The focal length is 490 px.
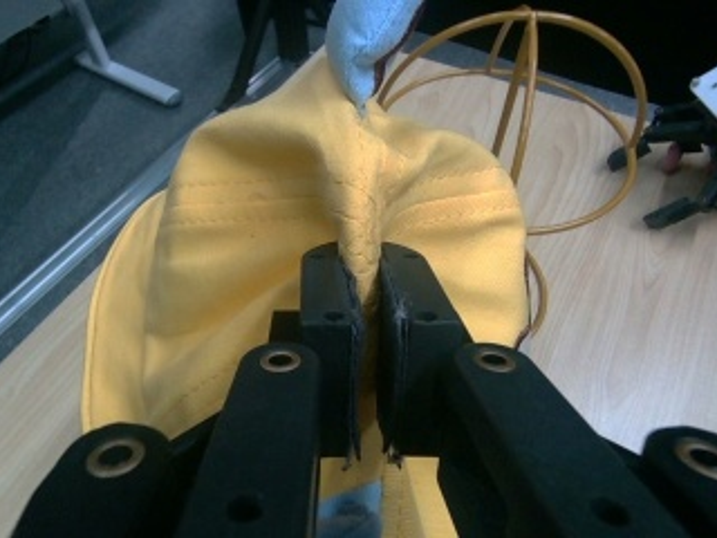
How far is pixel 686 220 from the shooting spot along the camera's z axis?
1.699ft

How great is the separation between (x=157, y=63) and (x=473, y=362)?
198.5 centimetres

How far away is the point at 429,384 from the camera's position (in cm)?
8.2

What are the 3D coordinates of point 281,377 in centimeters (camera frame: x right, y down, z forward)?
(-1.1, 1.5, 6.8)

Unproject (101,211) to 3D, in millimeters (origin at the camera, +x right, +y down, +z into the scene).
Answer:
(-732, -163, 1323)

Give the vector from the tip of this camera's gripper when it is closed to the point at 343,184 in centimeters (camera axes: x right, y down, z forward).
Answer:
(-0.2, -2.5, -1.0)

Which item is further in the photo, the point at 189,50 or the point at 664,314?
the point at 189,50

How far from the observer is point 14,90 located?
164.2 centimetres

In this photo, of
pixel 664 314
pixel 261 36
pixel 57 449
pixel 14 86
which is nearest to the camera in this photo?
pixel 57 449

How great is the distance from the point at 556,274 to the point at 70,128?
1.62 m

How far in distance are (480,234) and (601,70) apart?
4.892 ft

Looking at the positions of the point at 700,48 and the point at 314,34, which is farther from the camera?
the point at 314,34

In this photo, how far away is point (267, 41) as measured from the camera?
5.841 feet

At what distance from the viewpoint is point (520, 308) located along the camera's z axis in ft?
0.49

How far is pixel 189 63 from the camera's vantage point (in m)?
1.73

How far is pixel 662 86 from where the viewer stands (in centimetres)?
133.0

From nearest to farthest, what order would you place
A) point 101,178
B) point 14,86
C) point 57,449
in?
point 57,449, point 101,178, point 14,86

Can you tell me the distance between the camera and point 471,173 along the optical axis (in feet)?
0.48

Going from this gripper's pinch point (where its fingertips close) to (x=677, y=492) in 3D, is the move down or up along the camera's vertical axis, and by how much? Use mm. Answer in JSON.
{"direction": "down", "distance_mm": 17}

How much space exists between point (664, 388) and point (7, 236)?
1506 mm

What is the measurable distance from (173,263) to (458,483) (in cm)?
10.1

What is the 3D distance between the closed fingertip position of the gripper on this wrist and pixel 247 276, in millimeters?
42

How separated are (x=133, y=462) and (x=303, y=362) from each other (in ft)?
0.09

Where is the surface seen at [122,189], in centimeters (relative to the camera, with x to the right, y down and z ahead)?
(-69.9, -23.5, 137.6)

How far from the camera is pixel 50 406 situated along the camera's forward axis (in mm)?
392

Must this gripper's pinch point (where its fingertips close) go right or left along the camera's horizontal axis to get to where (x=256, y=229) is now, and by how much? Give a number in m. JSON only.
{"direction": "left", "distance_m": 0.029}

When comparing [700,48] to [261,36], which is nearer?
[700,48]
